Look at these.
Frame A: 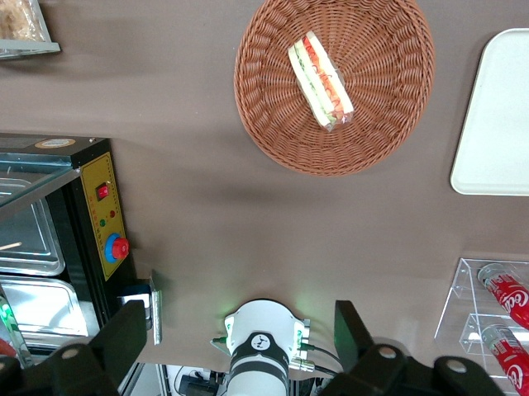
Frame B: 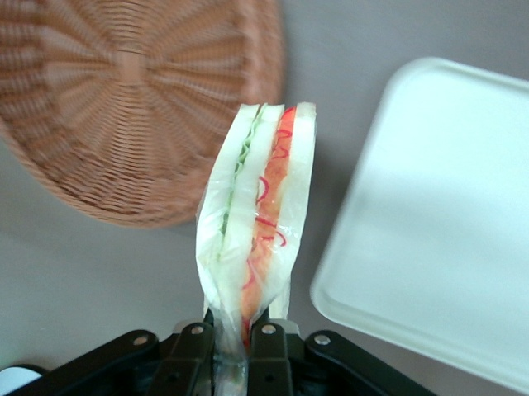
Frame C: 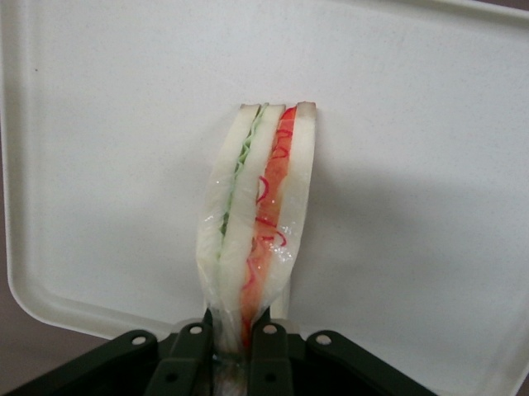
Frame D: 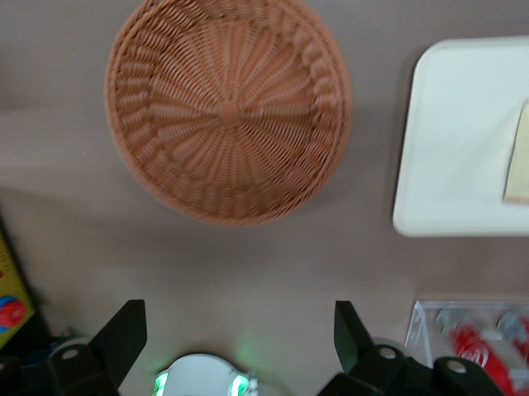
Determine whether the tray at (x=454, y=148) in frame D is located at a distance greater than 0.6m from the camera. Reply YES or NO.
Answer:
NO
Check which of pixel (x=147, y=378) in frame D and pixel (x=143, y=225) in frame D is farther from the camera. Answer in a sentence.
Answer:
The farther one is pixel (x=147, y=378) in frame D.
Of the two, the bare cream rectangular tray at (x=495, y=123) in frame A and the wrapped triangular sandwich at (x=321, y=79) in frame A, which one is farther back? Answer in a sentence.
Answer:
My answer is the bare cream rectangular tray.
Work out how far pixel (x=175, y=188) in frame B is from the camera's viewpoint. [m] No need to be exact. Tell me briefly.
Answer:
Looks like 0.32m.
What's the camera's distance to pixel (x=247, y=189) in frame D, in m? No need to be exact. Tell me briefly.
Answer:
About 0.47m from the camera.
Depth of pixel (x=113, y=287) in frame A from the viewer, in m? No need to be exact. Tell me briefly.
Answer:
Maybe 0.65m.
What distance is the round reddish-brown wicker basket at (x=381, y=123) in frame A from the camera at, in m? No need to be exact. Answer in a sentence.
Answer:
The round reddish-brown wicker basket at (x=381, y=123) in frame A sits about 0.53m away.
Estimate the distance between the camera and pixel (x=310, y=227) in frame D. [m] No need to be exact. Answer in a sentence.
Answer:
Pixel (x=310, y=227) in frame D sits about 0.51m away.
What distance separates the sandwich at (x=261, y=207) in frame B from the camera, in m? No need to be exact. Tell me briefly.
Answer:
Around 0.13m.
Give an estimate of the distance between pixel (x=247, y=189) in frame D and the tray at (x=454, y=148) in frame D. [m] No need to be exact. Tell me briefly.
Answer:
About 0.29m, straight-line.
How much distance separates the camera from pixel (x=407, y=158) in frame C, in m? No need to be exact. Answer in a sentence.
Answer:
It's about 0.19m away.
